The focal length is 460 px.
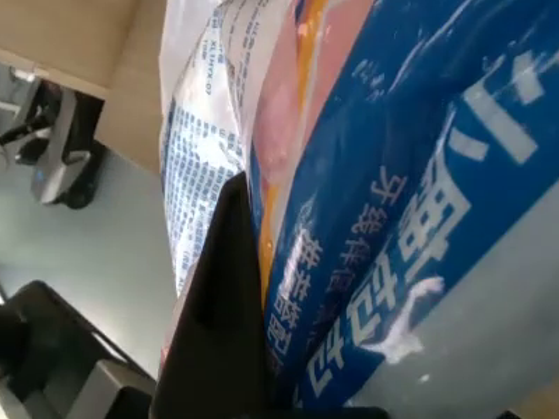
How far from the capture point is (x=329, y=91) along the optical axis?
0.219 ft

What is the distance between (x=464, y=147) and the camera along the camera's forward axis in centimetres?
5.2

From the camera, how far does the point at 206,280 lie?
87 mm

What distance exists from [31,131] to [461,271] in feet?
7.22

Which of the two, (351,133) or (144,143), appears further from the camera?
(144,143)

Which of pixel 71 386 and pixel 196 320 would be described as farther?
pixel 71 386

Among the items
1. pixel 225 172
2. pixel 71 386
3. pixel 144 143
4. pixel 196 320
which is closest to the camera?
pixel 196 320

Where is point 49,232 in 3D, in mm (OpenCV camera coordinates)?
(-1220, 122, 2311)

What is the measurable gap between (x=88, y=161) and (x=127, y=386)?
1.68 m

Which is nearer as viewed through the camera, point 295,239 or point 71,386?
point 295,239

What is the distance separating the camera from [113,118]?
28.82 inches

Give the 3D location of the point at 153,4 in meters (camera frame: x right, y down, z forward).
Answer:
(-0.203, -0.328, 0.716)

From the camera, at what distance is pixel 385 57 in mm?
58

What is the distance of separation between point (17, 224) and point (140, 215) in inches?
45.26

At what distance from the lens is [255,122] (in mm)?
89

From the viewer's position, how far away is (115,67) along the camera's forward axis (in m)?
0.77

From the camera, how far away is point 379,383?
0.211 ft

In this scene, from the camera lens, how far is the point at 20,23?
2.109 ft

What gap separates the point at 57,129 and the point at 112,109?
135.6 centimetres

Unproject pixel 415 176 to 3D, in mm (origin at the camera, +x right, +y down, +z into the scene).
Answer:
(17, -4, 60)

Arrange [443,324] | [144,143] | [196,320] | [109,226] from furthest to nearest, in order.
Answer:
[109,226] > [144,143] > [196,320] > [443,324]

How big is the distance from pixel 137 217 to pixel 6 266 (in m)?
1.23

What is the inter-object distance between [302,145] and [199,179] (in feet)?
0.21
